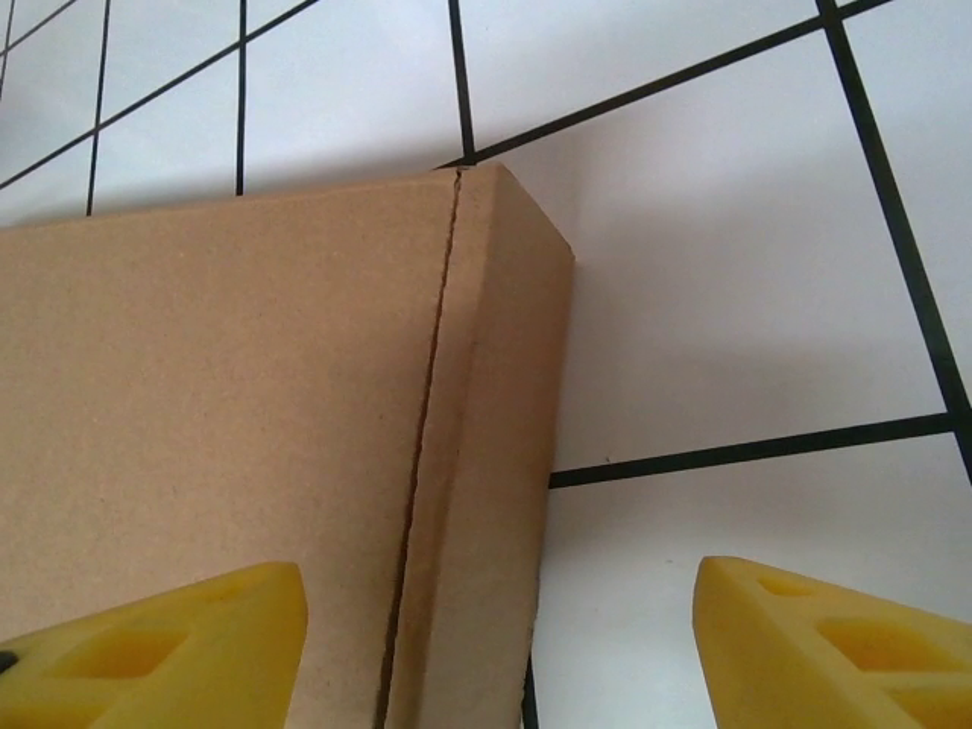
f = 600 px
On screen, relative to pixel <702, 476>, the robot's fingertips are lower.
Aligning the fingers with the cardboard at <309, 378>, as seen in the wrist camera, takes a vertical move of 1.5 centimeters up.
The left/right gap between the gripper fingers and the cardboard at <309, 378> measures 3.9 centimeters left.
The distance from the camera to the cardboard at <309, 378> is 12.6 centimeters.
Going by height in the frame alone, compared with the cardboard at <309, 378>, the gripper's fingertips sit lower.
